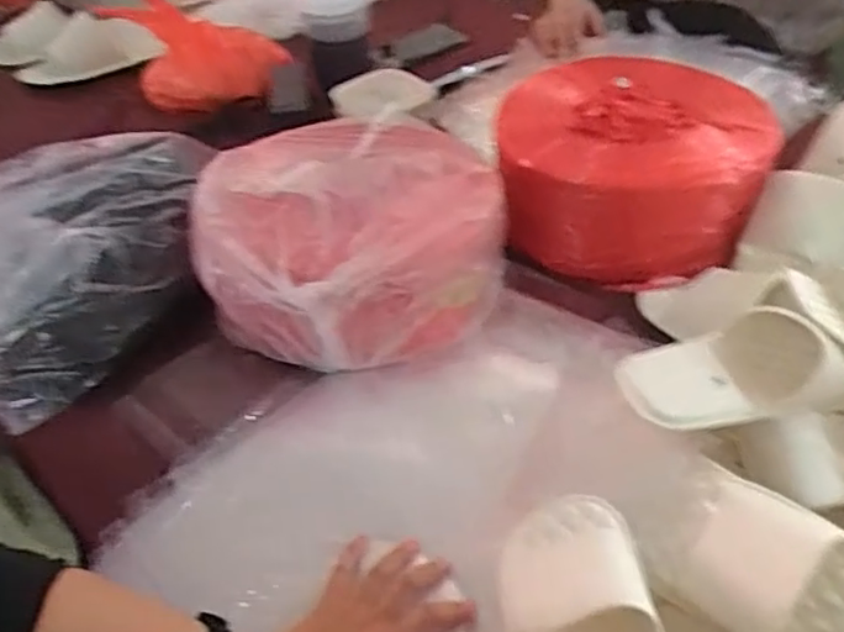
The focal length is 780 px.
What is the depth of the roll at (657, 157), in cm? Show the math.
Edges: (495, 138), (784, 138)
Actual size ≈ 30.9 cm
Size in the image = 784 − 495 = 289 px
Distance from the camera = focal length × actual size ÷ size in the image = 780 × 30.9 ÷ 289 = 83.4 cm
